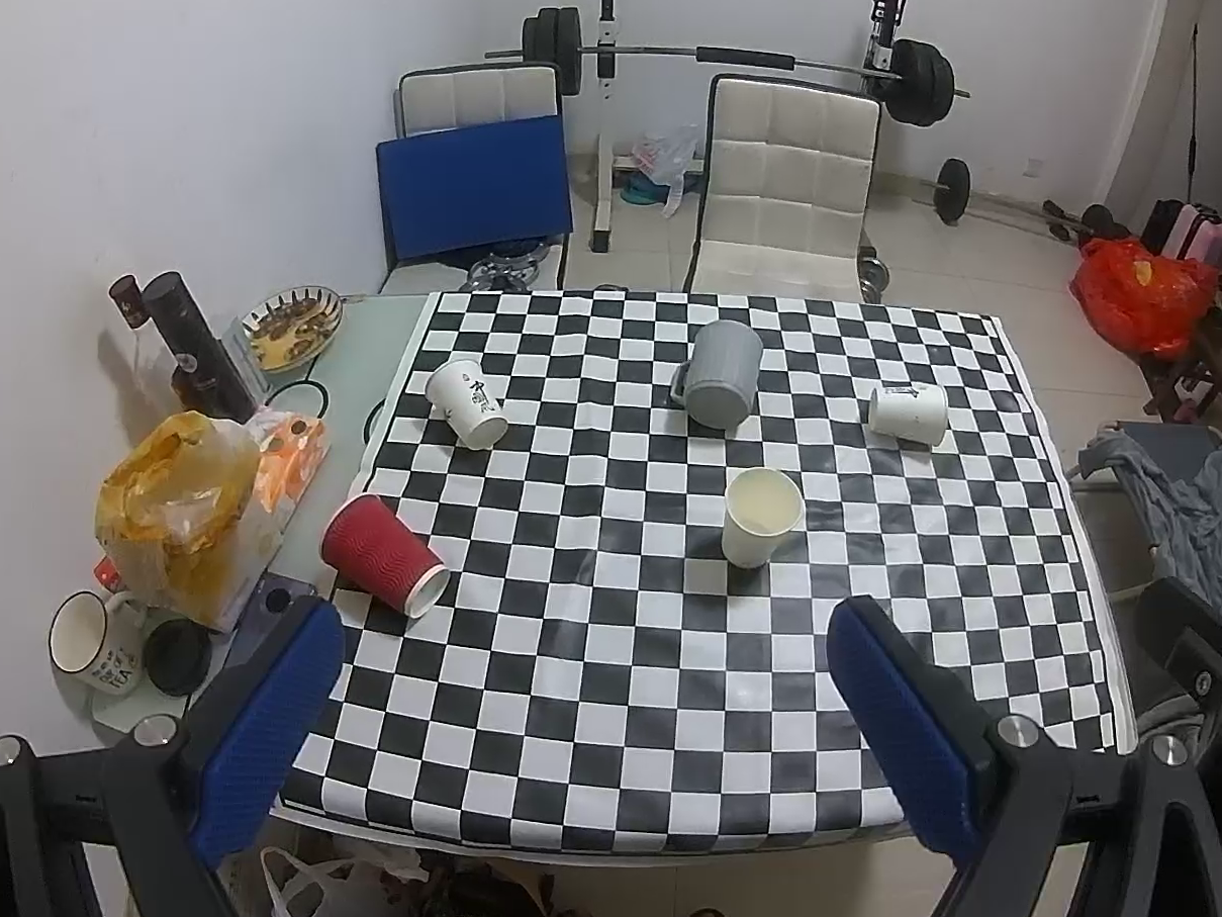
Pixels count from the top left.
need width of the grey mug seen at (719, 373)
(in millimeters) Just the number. 85
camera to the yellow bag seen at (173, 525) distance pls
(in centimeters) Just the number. 39.8
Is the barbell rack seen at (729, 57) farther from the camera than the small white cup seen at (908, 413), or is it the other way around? barbell rack
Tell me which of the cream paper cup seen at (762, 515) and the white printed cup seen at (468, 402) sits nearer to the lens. cream paper cup
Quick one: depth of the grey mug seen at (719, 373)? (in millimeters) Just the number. 670
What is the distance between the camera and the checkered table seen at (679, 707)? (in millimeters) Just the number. 509
